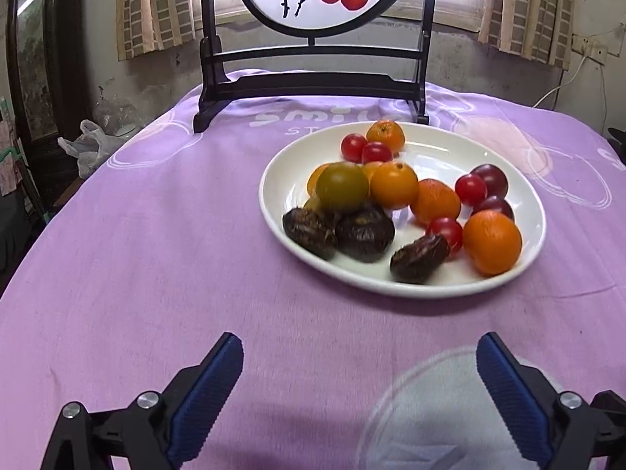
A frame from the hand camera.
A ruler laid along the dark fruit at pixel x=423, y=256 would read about forty millimetres.
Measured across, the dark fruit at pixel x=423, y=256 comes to twenty-four millimetres.
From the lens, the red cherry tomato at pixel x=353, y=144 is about three hundred thirteen millimetres away.
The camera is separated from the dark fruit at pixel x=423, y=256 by one hundred eighty-five millimetres.
